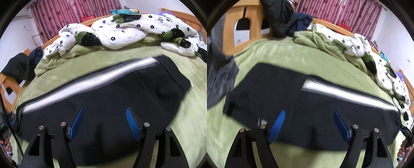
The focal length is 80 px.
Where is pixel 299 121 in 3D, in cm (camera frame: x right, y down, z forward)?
(-2.2, 7.3, 17.6)

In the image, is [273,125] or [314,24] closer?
[273,125]

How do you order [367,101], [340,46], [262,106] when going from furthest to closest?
[340,46] → [367,101] → [262,106]

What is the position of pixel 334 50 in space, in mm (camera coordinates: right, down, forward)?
(190, -289, 511)

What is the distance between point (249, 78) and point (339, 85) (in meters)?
0.33

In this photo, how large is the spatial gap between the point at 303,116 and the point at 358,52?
58.9 centimetres

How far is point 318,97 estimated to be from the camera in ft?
0.79

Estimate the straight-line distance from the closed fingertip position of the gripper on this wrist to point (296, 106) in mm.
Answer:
77

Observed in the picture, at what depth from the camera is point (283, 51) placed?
394 millimetres

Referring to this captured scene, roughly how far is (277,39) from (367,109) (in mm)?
761

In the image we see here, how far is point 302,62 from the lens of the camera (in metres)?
0.36

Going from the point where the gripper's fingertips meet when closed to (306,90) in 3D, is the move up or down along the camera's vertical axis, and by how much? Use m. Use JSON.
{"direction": "up", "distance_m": 0.032}

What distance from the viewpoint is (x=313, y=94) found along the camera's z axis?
241mm

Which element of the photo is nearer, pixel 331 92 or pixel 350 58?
pixel 331 92

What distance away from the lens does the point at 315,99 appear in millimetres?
231

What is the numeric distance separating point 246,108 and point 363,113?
0.38m

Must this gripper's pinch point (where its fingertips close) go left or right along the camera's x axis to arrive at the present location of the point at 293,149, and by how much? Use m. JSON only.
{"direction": "left", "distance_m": 0.031}

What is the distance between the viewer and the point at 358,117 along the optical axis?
8.97 inches

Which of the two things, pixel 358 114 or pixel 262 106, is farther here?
pixel 358 114

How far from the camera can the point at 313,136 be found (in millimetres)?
159

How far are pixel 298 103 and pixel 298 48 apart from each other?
16.16 inches

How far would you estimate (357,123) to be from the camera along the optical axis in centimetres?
21.1

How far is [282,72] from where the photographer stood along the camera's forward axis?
0.852ft

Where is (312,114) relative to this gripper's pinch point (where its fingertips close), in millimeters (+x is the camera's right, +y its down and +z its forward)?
(9, 28, 67)

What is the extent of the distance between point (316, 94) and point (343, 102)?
102mm

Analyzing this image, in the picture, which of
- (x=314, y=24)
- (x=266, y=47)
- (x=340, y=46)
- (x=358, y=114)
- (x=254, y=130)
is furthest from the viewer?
(x=314, y=24)

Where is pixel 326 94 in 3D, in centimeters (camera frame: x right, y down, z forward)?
(5.8, 1.4, 25.6)
